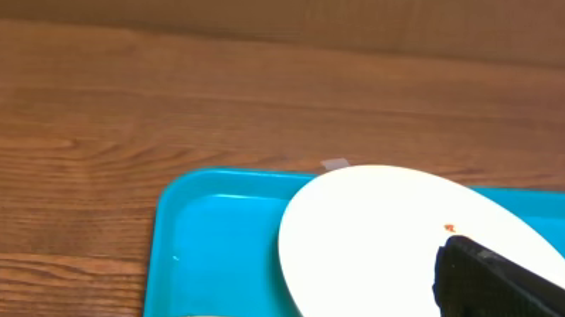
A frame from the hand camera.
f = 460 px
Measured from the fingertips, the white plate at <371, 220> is 27 cm away.
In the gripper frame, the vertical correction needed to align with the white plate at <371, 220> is 16 cm down.
